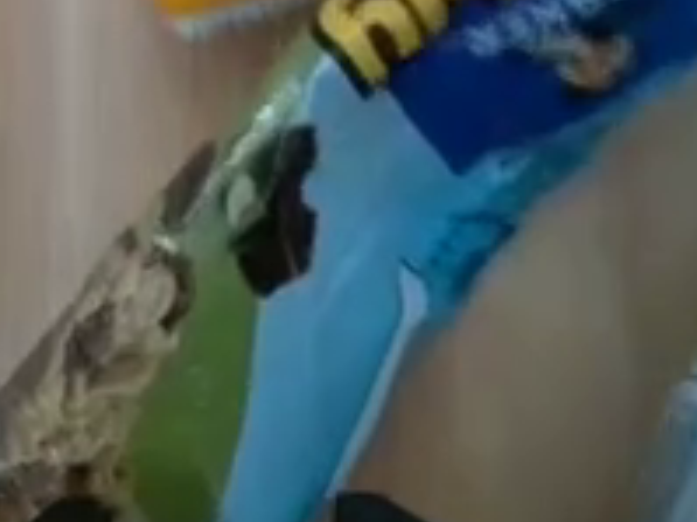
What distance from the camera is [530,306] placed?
4.92 inches

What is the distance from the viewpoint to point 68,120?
0.412 feet

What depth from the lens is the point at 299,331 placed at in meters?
0.094

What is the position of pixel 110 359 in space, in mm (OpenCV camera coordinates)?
(-20, 8, 93)

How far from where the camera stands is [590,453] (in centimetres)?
12.2

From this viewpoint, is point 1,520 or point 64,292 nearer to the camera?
point 1,520

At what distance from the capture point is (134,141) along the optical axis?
0.412 ft

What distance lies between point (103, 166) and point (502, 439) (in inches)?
2.04

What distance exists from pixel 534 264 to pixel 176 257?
47 mm

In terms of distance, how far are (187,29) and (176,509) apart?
0.057 metres

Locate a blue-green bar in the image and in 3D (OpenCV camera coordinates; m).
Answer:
(397, 239), at (0.004, -0.002, 0.097)

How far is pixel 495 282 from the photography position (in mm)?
125

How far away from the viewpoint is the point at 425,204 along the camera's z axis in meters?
0.098

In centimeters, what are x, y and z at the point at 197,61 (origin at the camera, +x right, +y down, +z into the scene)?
(-1.7, -2.2, 12.8)

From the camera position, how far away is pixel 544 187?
10.3 centimetres

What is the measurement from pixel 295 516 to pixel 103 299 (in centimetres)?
2.5

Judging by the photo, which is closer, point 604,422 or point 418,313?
point 418,313

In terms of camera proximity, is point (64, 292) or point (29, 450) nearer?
point (29, 450)
